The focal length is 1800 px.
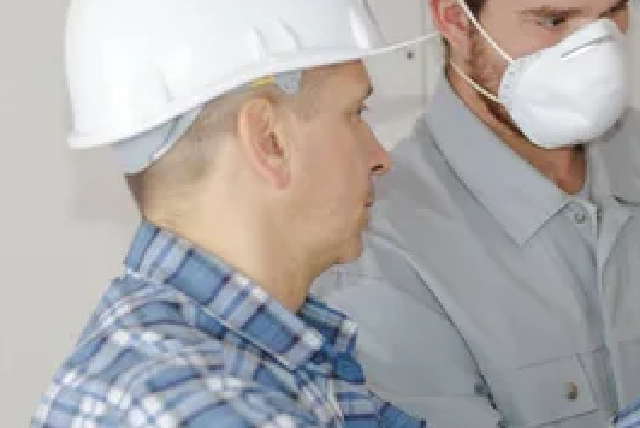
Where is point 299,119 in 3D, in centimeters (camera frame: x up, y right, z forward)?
(8, -2, 149)

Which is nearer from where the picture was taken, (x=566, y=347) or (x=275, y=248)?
(x=275, y=248)

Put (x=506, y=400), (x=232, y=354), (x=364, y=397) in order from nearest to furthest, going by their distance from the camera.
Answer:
(x=232, y=354) < (x=364, y=397) < (x=506, y=400)

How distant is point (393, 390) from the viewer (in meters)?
1.95

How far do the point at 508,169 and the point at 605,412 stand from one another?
0.30 meters

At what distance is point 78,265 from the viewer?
2.82 m

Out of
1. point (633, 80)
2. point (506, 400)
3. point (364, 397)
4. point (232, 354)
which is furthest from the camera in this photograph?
point (633, 80)

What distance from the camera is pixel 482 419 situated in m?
1.94

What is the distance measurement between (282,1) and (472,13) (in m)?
0.58

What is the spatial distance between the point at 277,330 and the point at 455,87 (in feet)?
2.31

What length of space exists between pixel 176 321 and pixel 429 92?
1.33m

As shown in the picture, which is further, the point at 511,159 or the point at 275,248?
the point at 511,159

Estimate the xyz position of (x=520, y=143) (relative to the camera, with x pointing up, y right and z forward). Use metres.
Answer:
(0.08, 0.23, 2.10)

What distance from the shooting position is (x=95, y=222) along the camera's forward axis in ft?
9.20

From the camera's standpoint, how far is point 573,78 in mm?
1954

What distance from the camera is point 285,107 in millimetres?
1482

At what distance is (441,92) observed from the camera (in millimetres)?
2102

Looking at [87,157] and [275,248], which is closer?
[275,248]

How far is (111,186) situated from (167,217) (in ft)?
4.38

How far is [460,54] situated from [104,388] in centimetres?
86

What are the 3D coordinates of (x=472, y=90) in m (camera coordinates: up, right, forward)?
(0.14, 0.18, 2.08)

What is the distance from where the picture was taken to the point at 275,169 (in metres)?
1.46

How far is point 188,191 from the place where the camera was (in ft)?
4.84
